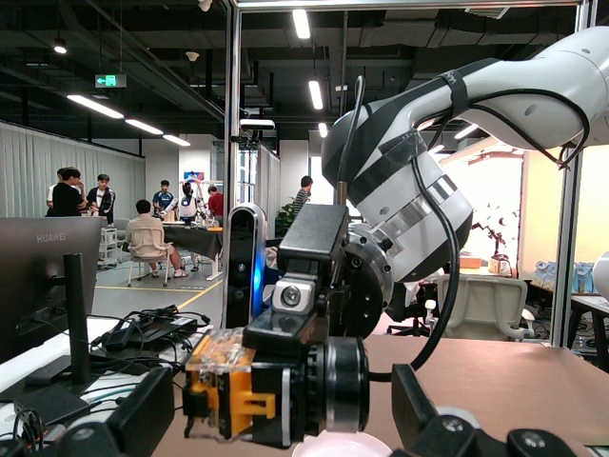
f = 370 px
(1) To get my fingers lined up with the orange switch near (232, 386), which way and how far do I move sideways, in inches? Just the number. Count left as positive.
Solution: +0.9
